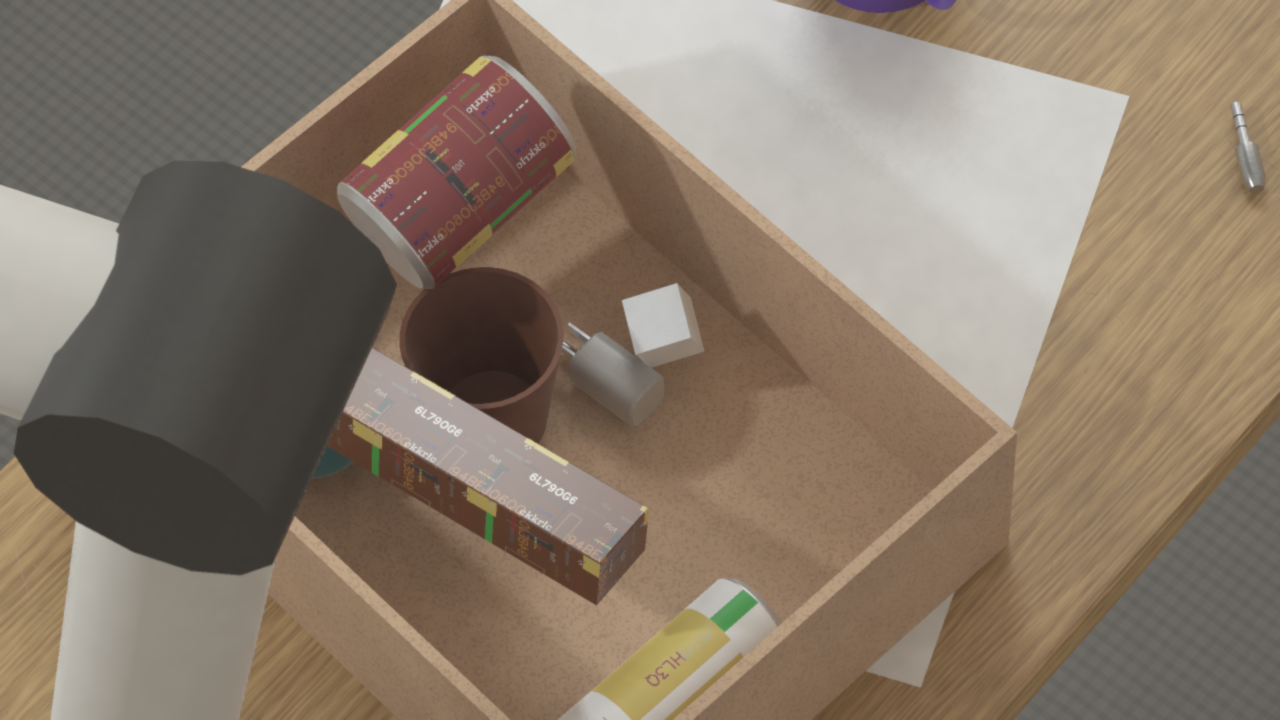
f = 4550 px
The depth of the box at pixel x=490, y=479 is 2.31 meters.
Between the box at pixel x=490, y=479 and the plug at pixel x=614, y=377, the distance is 0.15 meters.
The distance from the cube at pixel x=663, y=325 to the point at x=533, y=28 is 0.18 meters.
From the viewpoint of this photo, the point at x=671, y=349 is 2.43 meters away.
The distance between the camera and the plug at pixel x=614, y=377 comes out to 2.44 meters.
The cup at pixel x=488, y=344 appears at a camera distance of 2.45 meters.
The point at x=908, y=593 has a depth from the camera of 2.35 meters.
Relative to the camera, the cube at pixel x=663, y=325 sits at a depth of 2.42 meters.
